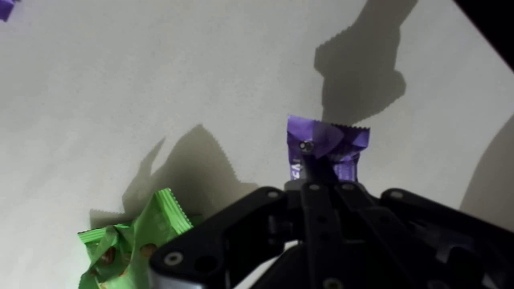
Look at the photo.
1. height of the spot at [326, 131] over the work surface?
About 3.9 centimetres
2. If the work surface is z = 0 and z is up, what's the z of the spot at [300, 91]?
About 0.0 centimetres
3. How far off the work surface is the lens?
About 19.2 centimetres
